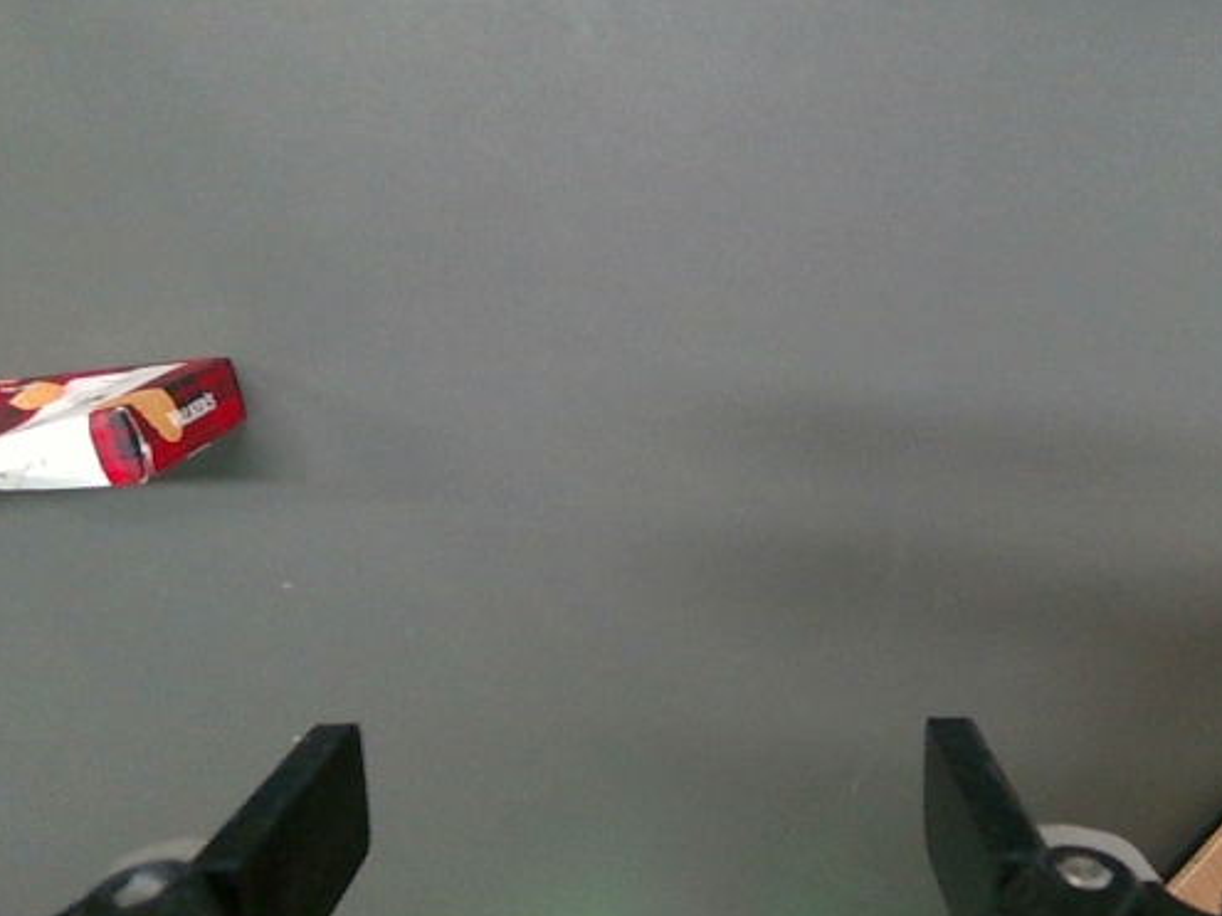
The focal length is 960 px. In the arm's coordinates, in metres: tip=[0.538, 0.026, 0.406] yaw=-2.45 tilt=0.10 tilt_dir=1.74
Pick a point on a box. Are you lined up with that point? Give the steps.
Box: at (99, 428)
Spot straight below the gripper: (716, 340)
Error right in the picture ≈ -0.307 m
Error up in the picture ≈ -0.027 m
Picture right, in the arm's axes = (cos(yaw), sin(yaw)) = (cos(-2.45), sin(-2.45)) = (-0.770, -0.638)
Picture up, in the arm's axes = (-sin(yaw), cos(yaw)) = (0.638, -0.770)
Move = error right * picture right + error up * picture up = -0.307 * (-0.770, -0.638) + (-0.027) * (0.638, -0.770) = (0.219, 0.217) m
Goal = tip + move = (0.538, 0.026) + (0.219, 0.217) = (0.757, 0.243) m
Distance to move = sqrt(0.219^2 + 0.217^2) = 0.308 m
Lined up (within 0.02 m)? 0.308 >= 0.02, so no
